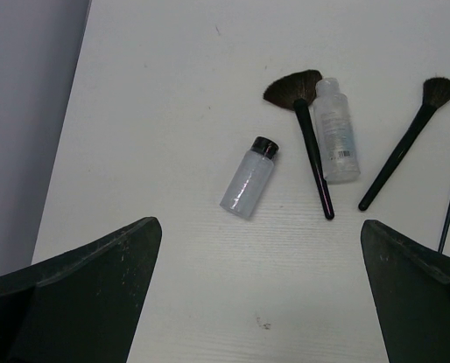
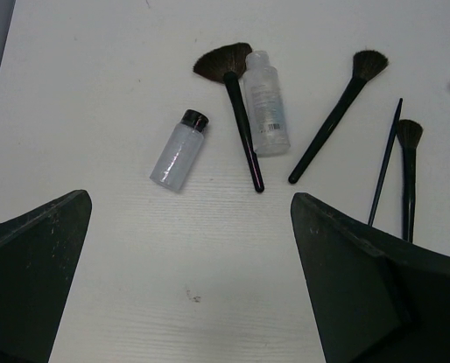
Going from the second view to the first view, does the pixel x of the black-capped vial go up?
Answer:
yes
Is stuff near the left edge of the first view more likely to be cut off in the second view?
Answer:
yes
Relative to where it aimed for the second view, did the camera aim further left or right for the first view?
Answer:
left
